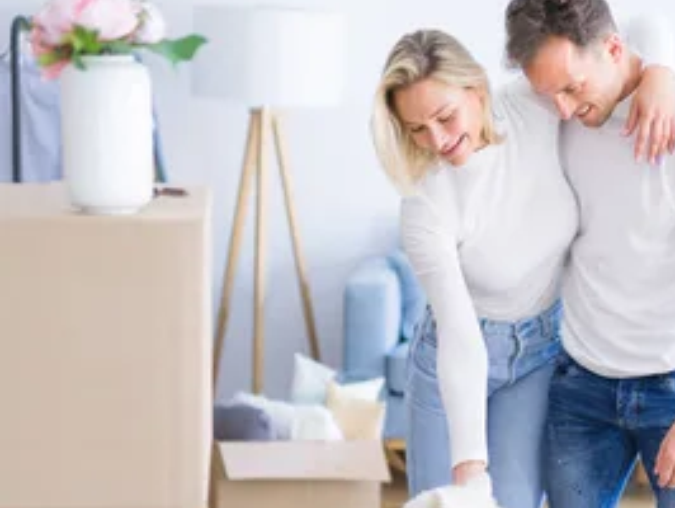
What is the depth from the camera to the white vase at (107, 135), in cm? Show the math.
Opposite edges: (105, 56), (110, 213)
Actual size across the view ≈ 17.7 cm
Size in the image = √((110 - 105)² + (213 - 56)²) = 157 px
Focal length ≈ 1850 px
Distance from the camera = focal length × actual size / size in the image = 1850 × 17.7 / 157 = 208.6 cm
